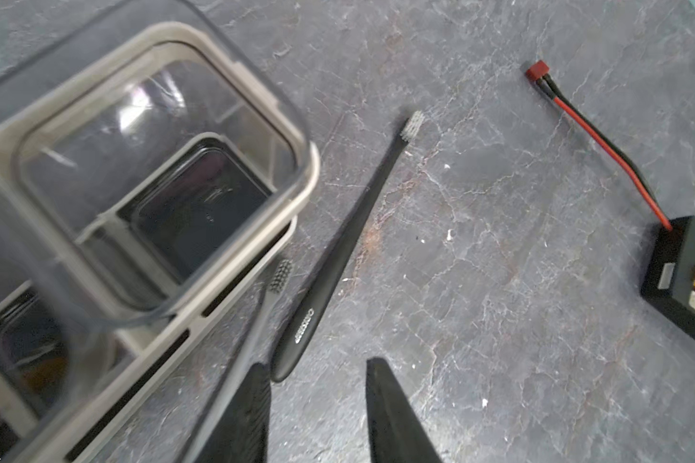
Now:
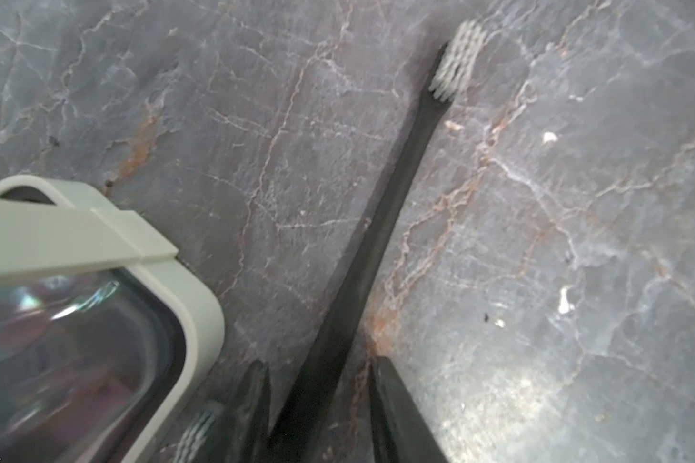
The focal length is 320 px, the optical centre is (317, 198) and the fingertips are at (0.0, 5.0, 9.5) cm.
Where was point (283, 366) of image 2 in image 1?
[322, 249]
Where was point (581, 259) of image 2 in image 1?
[457, 218]
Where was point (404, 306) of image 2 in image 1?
[381, 228]
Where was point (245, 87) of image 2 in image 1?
[315, 117]
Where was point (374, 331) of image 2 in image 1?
[367, 238]
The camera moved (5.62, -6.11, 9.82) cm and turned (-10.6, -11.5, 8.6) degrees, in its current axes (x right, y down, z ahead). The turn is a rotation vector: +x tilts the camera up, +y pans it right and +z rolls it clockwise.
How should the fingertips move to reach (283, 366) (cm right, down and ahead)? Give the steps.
In image 1: (322, 249)
Lens distortion: small
Without the rotation = (322, 249) rotated by (10.6, 11.5, -8.6) degrees = (390, 184)
Parallax in y = 184 - 366 = -182 px
Pixels from centre = 184 - 198 = -14 px
Depth = (focal length * move down - pixels from centre * move ahead) / parallax = (320 * (-6.11) - (-14) * 9.82) / (-182) = (-1955.2 - (-137.48)) / (-182) = -1817.72 / (-182) = 10.0 cm
Right of the camera ~ -1.1 cm
Down from the camera ~ 4.9 cm
Offset = (right, down, depth) - fingertips = (-1.1, 4.9, 10.0) - (0.0, 5.0, 9.5) = (-1.1, -0.1, 0.5) cm
Between the fingers? yes
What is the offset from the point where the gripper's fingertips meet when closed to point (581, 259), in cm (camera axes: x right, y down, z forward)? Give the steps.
In image 1: (457, 218)
Lens distortion: small
Without the rotation = (457, 218) rotated by (10.6, 11.5, -8.6) degrees = (541, 128)
Parallax in y = 128 - 259 = -131 px
Pixels from centre = 128 - 198 = -70 px
Depth = (focal length * move down - pixels from centre * move ahead) / parallax = (320 * (-6.11) - (-70) * 9.82) / (-131) = (-1955.2 - (-687.4)) / (-131) = -1267.8 / (-131) = 9.7 cm
Right of the camera = (x - centre x) * depth / focal length = (581 - 317) * 9.7 / 320 = 8.0 cm
Down from the camera = (y - centre y) * depth / focal length = (259 - 198) * 9.7 / 320 = 1.8 cm
Offset = (right, down, depth) - fingertips = (8.0, 1.8, 9.7) - (0.0, 5.0, 9.5) = (8.0, -3.2, 0.2) cm
Between the fingers? no
